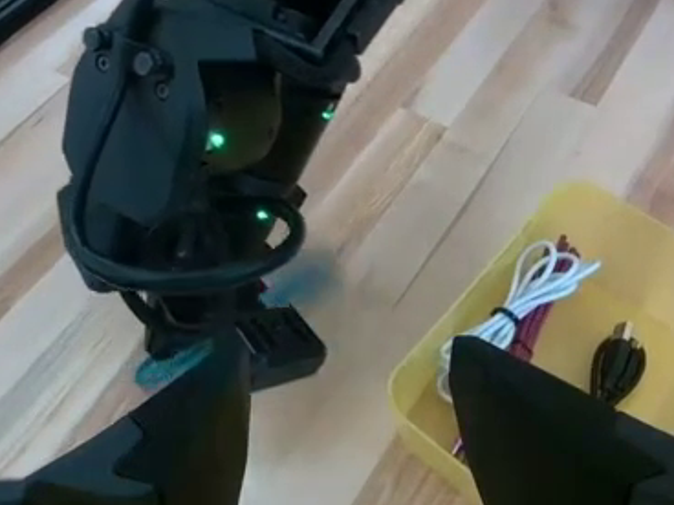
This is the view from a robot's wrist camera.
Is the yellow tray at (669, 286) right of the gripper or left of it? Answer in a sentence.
I'm going with right.
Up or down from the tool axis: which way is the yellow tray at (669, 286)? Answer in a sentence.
It's down in the gripper's frame.
